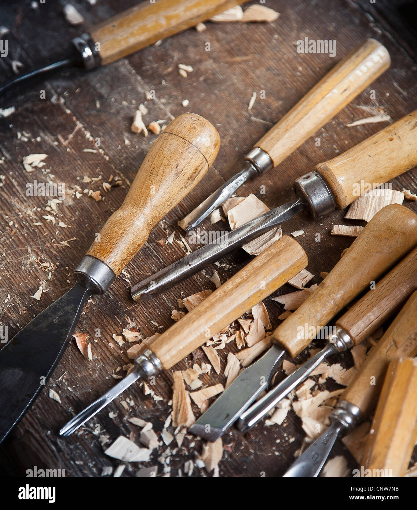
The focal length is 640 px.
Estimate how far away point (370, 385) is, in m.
0.41
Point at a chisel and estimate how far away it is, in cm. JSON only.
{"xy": [208, 317], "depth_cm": 42.3}
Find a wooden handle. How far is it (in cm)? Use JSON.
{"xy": [157, 186], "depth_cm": 44.4}
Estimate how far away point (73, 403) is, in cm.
42.8
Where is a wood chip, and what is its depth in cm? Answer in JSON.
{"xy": [372, 203], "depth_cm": 48.8}
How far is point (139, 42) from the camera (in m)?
0.54
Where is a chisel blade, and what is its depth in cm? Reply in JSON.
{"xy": [237, 396], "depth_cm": 41.4}
